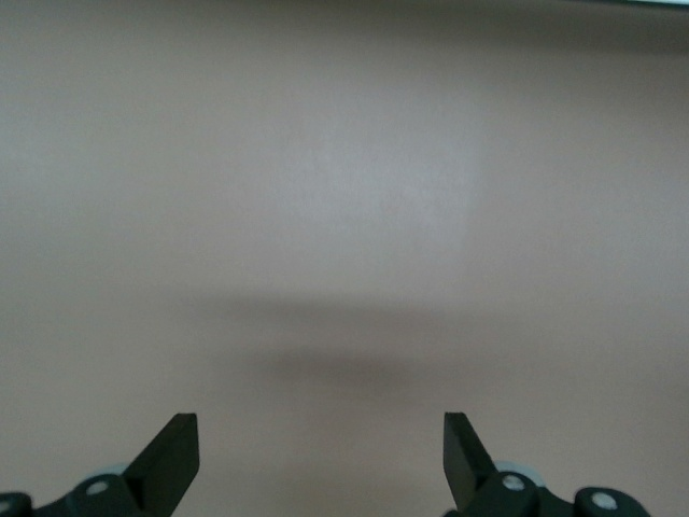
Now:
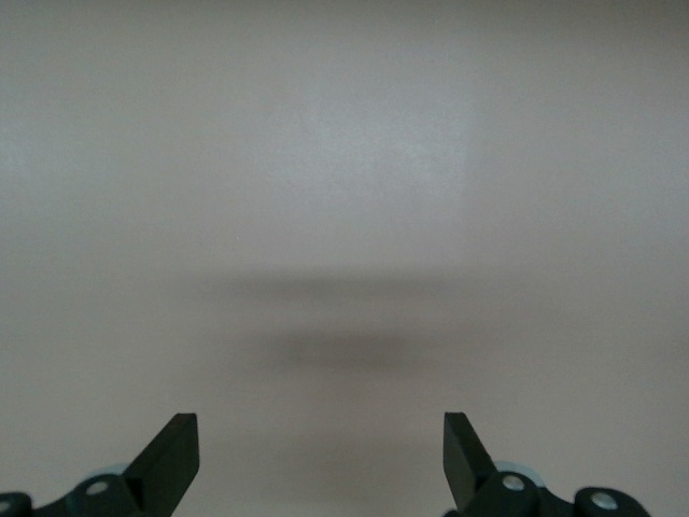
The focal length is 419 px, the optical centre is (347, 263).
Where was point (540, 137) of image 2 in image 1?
[540, 191]
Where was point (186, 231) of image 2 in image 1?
[196, 253]
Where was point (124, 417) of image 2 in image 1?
[115, 431]
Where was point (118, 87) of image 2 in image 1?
[146, 114]
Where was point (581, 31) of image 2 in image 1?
[582, 98]
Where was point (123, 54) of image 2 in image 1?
[153, 84]
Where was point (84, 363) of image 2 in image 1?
[82, 374]
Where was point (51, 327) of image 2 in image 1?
[54, 336]
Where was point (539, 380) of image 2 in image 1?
[527, 426]
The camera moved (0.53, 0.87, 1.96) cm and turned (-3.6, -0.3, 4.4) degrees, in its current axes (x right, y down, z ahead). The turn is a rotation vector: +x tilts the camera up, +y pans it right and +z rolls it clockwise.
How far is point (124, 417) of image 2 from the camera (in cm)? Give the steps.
Match in image 1: (115, 431)
Lens distortion: small
Corrected for the turn = (115, 431) rotated by (3.6, 0.3, -4.4) degrees = (136, 417)
Disparity in x = 136 − 124 = 12 px
Pixels from centre = 136 − 347 = -211 px
Depth = (focal length × move right − pixels from centre × move ahead) / disparity = (419 × 0.53 − (-211) × 1.96) / 12 = (222.07 − (-413.56)) / 12 = 635.63 / 12 = 53.0 cm
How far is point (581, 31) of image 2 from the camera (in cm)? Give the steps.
Match in image 1: (582, 98)
Lens distortion: small
Corrected for the turn = (582, 98) rotated by (3.6, 0.3, -4.4) degrees = (577, 48)
Disparity in y = 48 − 31 = 17 px
Pixels from centre = 48 − 263 = -215 px
Depth = (focal length × move down − pixels from centre × move ahead) / disparity = (419 × 0.87 − (-215) × 1.96) / 17 = (364.53 − (-421.4)) / 17 = 785.93 / 17 = 46.2 cm
